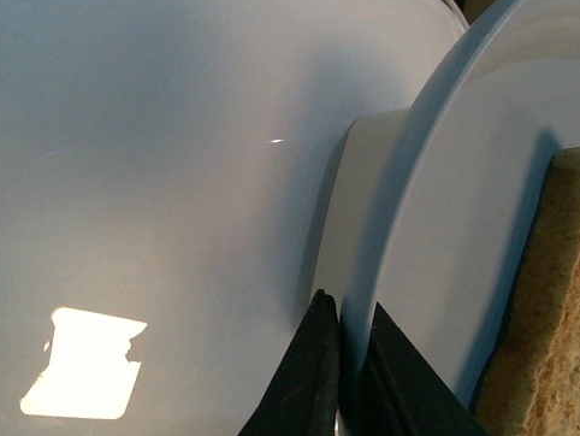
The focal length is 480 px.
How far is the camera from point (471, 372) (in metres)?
0.132

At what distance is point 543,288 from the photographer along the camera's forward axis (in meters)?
0.134

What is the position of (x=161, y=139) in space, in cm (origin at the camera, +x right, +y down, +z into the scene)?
(-10.4, -6.4, 39.0)

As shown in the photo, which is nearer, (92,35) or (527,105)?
(527,105)

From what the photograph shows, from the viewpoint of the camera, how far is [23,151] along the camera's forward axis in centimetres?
33.3

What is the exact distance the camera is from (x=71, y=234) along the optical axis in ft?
1.154

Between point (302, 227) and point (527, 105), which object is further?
point (302, 227)

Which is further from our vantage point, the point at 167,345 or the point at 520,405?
the point at 167,345

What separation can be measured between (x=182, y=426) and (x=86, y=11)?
0.337 metres

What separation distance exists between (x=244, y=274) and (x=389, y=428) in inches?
14.54

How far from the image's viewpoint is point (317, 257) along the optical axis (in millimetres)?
476

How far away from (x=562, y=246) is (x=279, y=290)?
336 mm

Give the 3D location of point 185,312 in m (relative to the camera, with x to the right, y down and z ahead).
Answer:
(-0.086, 0.078, 0.403)

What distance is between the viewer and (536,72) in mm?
133

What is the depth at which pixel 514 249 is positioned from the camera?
140mm

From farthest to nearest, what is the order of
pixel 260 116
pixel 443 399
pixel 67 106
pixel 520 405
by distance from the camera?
pixel 260 116 → pixel 67 106 → pixel 520 405 → pixel 443 399

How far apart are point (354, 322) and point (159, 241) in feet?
1.064

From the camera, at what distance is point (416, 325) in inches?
4.73

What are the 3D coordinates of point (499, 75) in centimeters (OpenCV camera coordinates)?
(5.6, -3.8, 12.4)

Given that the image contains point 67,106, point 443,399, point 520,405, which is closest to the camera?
point 443,399

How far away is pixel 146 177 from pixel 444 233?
305 millimetres

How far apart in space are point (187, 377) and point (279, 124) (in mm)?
238

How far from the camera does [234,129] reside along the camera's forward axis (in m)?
0.426
